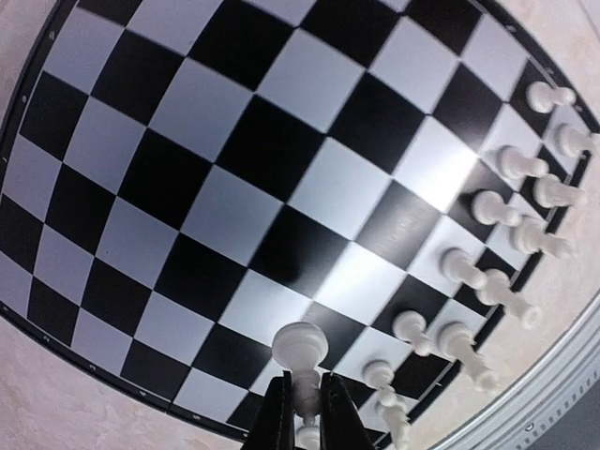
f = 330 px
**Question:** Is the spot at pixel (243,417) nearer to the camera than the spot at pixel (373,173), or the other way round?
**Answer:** the spot at pixel (373,173)

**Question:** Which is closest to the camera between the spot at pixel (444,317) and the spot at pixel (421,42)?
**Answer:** the spot at pixel (421,42)

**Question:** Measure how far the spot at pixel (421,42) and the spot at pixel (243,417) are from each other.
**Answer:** 8.1 inches

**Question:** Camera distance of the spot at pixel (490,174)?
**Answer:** 5.4 inches

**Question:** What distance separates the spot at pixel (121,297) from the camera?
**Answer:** 5.4 inches

